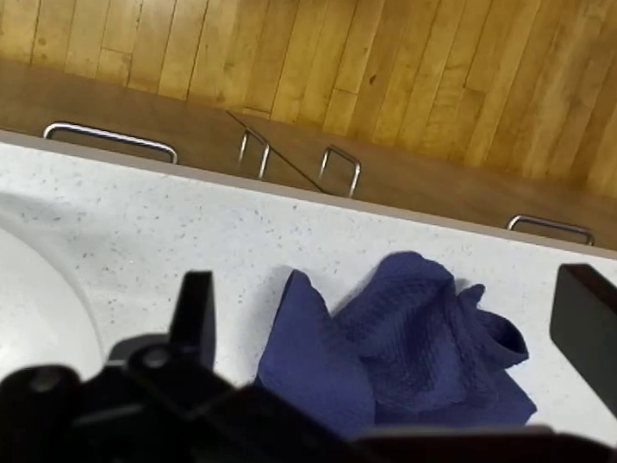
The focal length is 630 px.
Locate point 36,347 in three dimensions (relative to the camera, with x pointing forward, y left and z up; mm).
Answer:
(388, 172, -73)

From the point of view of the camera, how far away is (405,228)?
461mm

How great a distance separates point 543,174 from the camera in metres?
1.442

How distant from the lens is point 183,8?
111.6 centimetres

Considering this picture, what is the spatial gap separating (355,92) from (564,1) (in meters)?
0.472

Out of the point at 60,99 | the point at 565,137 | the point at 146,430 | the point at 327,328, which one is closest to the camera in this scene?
the point at 146,430

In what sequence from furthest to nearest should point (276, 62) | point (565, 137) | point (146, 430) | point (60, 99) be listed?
1. point (565, 137)
2. point (276, 62)
3. point (60, 99)
4. point (146, 430)

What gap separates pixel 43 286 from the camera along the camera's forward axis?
14.61 inches

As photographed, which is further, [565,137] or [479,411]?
[565,137]

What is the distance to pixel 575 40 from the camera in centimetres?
136.1

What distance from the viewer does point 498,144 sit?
1385 millimetres

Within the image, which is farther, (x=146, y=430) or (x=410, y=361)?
(x=410, y=361)

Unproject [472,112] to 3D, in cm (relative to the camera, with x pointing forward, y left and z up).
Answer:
(134.4, -33.9, 24.8)

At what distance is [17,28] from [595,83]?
1.167 metres

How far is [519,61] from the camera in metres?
1.337

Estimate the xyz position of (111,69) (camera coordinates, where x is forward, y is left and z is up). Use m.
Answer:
(1.112, 0.354, 0.291)

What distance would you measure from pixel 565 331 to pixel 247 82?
3.575 feet

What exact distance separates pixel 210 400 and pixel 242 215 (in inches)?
12.62

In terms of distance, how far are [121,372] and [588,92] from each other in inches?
58.29

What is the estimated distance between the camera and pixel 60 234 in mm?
377

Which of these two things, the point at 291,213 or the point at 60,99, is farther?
the point at 60,99

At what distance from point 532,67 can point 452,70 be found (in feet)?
0.592

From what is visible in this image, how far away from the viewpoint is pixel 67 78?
3.291ft
